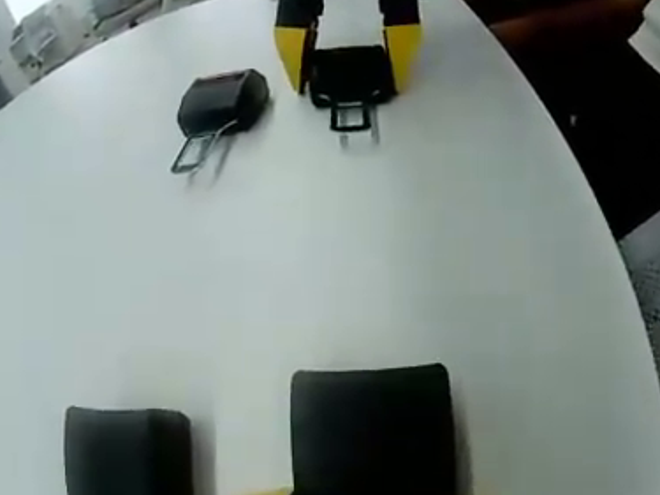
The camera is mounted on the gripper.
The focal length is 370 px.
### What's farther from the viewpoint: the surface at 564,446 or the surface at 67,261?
Farther: the surface at 67,261

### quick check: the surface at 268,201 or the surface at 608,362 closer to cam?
Going with the surface at 608,362.

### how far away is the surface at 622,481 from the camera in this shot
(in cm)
About 9.2 centimeters from the camera.

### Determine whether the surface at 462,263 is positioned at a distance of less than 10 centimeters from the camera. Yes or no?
No.

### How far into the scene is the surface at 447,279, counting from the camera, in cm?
That's 14.9 centimeters.

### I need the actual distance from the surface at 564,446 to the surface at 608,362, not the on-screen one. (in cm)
It's about 4.3 centimeters.

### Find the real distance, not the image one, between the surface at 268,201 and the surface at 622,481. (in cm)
roughly 20.4 centimeters

